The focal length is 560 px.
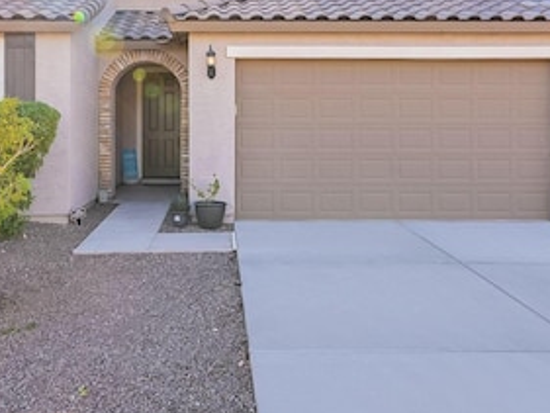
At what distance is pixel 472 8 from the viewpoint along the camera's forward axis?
9798 millimetres

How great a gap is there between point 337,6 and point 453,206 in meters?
3.93

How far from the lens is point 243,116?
31.1 feet

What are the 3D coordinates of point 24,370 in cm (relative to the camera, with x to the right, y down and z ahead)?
(-195, 127, 433)

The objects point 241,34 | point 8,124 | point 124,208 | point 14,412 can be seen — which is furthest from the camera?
point 124,208

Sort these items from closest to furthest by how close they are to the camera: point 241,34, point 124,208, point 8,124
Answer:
point 8,124, point 241,34, point 124,208

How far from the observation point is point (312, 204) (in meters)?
9.82

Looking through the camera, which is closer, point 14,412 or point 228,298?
point 14,412

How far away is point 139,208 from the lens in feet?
36.0

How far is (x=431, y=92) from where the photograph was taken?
32.5 feet

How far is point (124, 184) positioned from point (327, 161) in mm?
6181

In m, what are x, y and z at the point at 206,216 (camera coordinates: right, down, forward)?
(-1.11, 0.13, 8.98)

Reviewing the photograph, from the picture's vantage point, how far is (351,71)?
9672 mm

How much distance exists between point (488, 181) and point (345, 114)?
2.66 meters

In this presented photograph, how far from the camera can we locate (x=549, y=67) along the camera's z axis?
10.1 m

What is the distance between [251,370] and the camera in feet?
14.2

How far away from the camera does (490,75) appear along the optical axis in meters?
10.00

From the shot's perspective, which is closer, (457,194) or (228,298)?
(228,298)

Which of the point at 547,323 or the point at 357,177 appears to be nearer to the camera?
the point at 547,323

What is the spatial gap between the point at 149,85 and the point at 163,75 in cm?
43

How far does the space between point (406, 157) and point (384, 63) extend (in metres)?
1.64

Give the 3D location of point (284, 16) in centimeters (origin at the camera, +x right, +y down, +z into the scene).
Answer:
(15, -310, 897)

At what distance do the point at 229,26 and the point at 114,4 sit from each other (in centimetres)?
470
